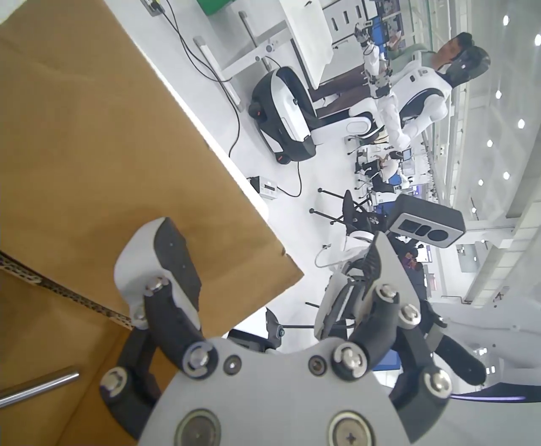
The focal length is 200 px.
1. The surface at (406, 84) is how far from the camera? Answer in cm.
130.6 centimetres
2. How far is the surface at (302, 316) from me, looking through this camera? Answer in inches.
82.2 inches
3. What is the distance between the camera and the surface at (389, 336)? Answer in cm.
6.6 centimetres
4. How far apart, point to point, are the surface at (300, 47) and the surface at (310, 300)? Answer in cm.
217.8 centimetres
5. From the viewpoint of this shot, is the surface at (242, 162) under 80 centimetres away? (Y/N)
N
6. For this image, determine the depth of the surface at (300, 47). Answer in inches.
37.9 inches
